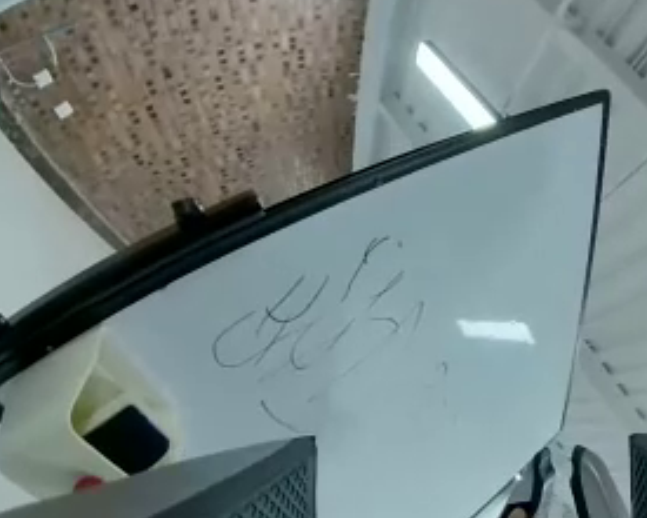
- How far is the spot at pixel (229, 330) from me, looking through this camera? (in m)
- Around 0.37 m
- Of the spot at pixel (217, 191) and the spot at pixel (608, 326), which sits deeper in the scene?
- The spot at pixel (217, 191)
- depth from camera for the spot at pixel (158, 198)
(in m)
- Around 3.03 m
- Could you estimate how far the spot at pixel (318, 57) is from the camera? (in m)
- Around 2.61 m
